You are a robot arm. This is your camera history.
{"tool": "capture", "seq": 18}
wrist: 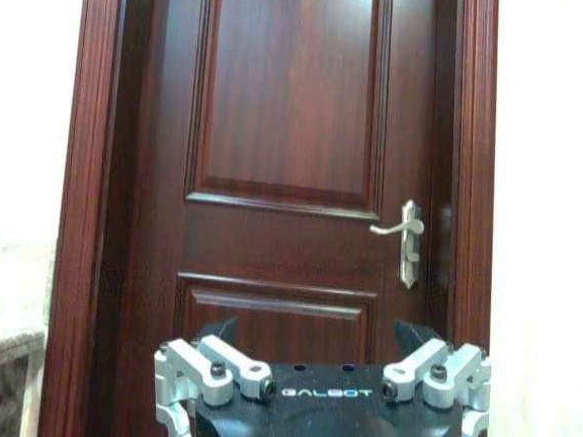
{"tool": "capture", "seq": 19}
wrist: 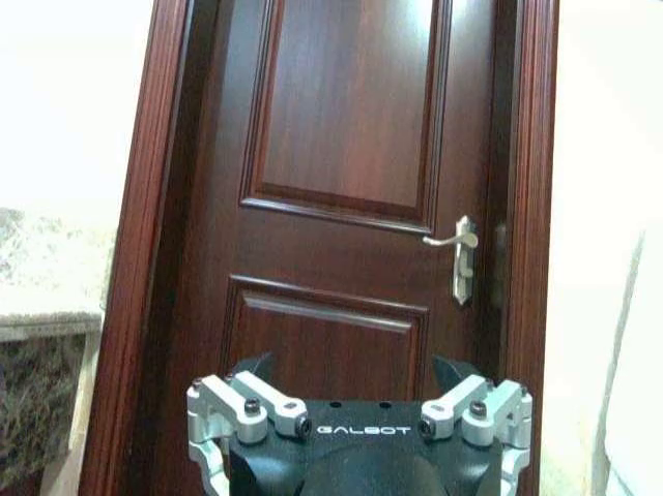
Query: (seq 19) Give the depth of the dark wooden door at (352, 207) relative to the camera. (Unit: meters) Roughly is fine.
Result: 0.76 m
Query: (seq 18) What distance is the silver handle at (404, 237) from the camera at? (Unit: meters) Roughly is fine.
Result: 0.72 m
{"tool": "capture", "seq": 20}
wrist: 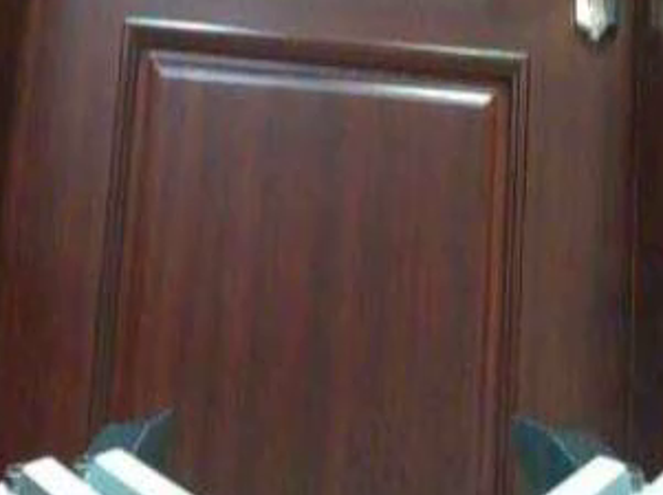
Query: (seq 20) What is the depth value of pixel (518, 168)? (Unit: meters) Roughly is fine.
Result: 0.76 m
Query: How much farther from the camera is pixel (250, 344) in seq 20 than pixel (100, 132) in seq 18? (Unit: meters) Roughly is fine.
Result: 0.11 m
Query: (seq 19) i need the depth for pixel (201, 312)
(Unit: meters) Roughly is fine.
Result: 0.73 m
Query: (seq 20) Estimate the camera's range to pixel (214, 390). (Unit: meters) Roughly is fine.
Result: 0.75 m
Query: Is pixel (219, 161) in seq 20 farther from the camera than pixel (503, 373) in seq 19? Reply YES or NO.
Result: YES
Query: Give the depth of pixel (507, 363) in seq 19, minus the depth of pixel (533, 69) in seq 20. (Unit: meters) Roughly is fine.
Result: -0.15 m
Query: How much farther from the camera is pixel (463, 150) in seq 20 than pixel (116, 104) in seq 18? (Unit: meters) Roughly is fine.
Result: 0.11 m
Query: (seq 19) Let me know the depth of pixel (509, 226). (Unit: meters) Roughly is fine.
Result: 0.66 m
